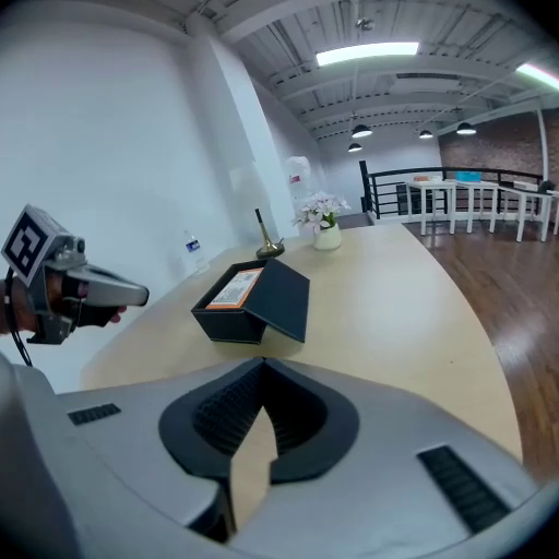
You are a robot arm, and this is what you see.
### The black box container: how wide? Give it in cm.
About 23 centimetres.

### Taking depth into account, what's the distance between the black railing located at (403, 209) and the black box container located at (276, 301)? Give it in cm.
About 424 centimetres.

### The black railing — depth? Give it in cm.
About 293 centimetres.

